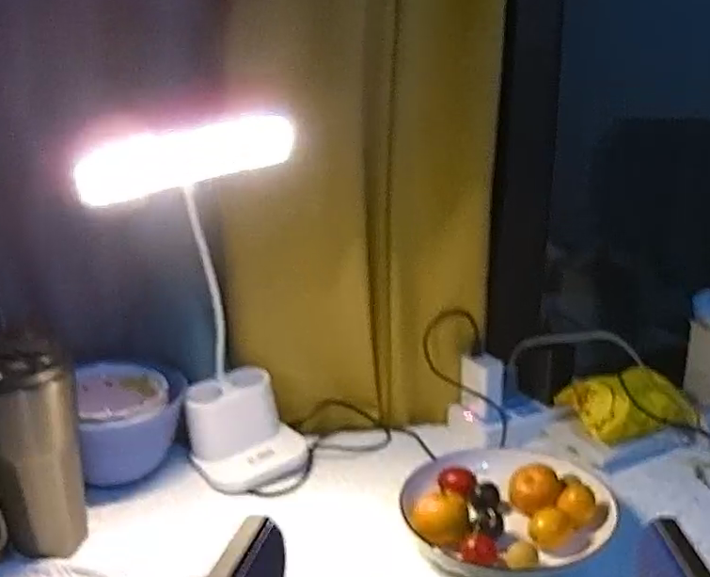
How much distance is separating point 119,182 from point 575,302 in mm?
576

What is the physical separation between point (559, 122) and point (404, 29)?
24.7 centimetres

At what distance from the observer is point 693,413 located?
1.754ft

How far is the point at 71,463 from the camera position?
0.39m

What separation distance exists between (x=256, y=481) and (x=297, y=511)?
5.4 centimetres

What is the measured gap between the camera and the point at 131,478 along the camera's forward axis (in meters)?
0.48

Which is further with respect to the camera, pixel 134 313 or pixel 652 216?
pixel 652 216

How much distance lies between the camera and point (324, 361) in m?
0.59

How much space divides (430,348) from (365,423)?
111 mm

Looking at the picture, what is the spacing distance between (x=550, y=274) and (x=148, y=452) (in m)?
0.51

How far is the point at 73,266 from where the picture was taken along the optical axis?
0.56 m

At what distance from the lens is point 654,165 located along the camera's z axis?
69.9cm

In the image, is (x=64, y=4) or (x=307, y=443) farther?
(x=307, y=443)

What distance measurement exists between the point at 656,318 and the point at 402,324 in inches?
16.84

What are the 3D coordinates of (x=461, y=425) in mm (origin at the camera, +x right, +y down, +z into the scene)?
(112, 146, 594)

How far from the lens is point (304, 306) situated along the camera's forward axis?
56.2cm

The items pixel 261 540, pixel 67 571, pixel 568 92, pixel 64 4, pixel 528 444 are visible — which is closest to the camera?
pixel 261 540

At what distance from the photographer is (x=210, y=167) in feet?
1.29

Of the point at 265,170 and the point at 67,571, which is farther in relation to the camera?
the point at 265,170

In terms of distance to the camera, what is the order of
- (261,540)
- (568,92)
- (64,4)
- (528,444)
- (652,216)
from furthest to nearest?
(652,216) → (568,92) → (528,444) → (64,4) → (261,540)

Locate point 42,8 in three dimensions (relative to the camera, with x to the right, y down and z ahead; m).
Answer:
(-0.310, -0.277, 0.452)

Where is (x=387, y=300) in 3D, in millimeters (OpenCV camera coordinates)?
(33, 12, 584)

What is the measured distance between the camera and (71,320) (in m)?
0.56
